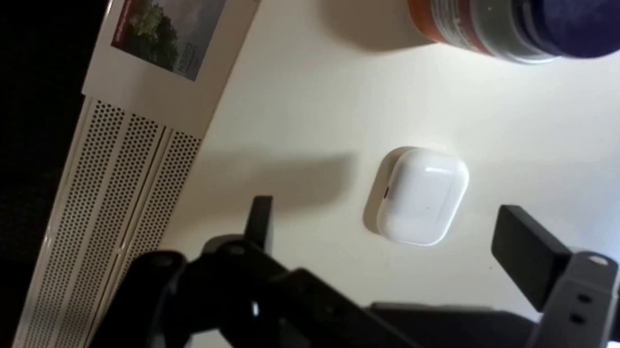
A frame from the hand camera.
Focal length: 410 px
what is distance of the spot at <435, 255> to the camera
=> 27.7 cm
what is distance of the white windowsill located at <303, 115> to the camera
=> 22.4 cm
what is distance of the bottle located at <458, 9> to the camera
=> 14.7 cm
what is distance of the spot at <327, 90> to the camera
=> 21.9 cm
